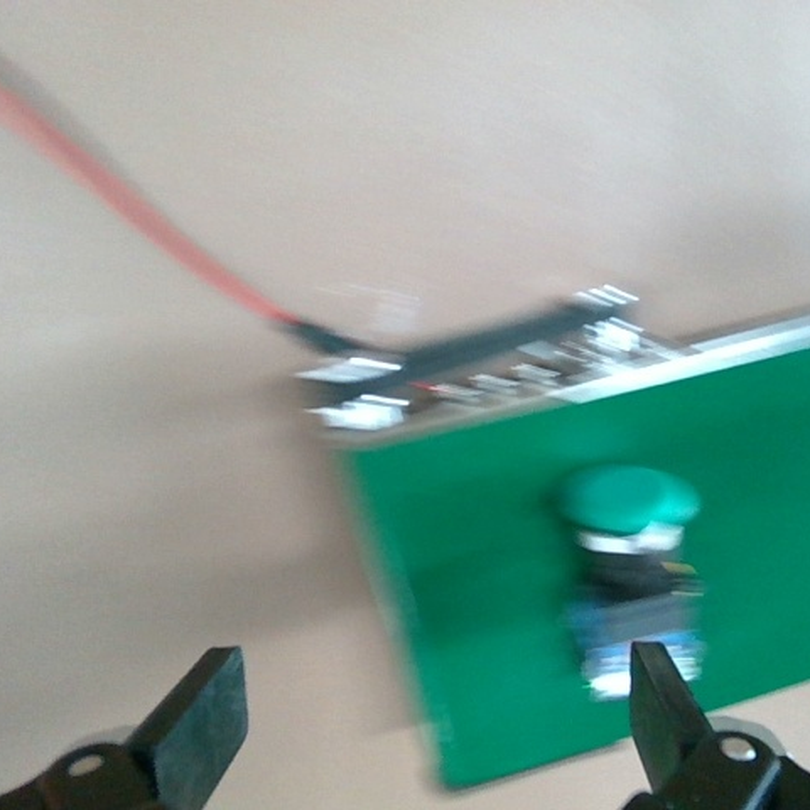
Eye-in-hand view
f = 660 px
Q: Along the gripper's pointing direction, how far is the fingertip plane from the button at 630,547?
A. 2 cm
B. 4 cm
C. 13 cm
D. 7 cm
A: D. 7 cm
Q: Does the button at 630,547 sit on the left-hand side of the gripper in this picture?
A. No
B. Yes
A: A. No
